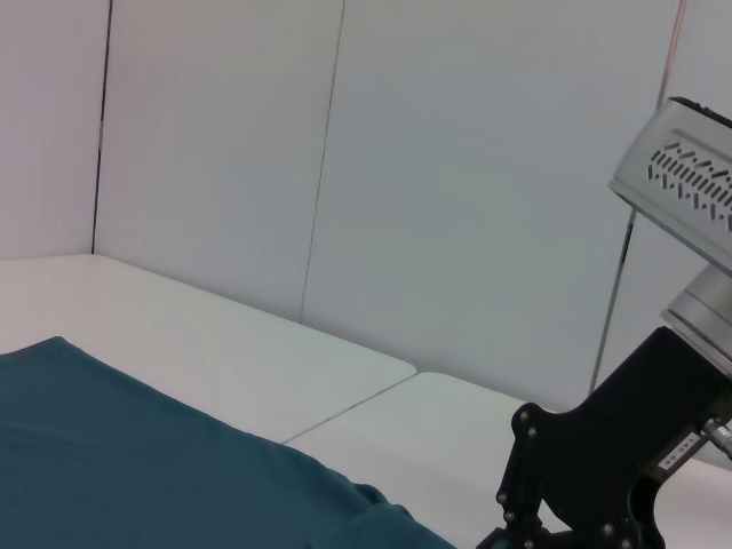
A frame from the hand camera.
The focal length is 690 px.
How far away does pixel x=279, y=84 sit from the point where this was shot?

940 mm

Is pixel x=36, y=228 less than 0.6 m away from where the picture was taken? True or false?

False

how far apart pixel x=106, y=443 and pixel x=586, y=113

572 mm

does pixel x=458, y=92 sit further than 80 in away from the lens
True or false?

False

